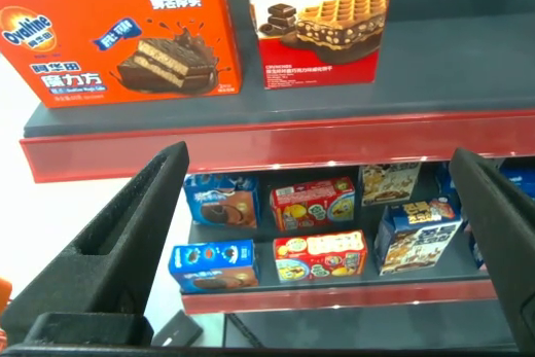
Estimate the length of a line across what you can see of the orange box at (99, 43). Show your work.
True span: about 16.3 cm
Opposite edges: (0, 50), (233, 35)
Apparent span = sqrt((233 - 0)^2 + (50 - 35)^2) = 233 px
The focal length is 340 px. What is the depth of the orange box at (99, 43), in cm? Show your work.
Distance = focal length * true span / apparent span = 340 * 16.3 / 233 = 23.8 cm
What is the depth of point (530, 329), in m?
0.083
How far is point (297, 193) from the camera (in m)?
0.577
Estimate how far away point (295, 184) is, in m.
0.584
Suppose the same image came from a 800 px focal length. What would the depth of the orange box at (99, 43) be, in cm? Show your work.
Distance = focal length * true span / apparent span = 800 * 16.3 / 233 = 56.0 cm
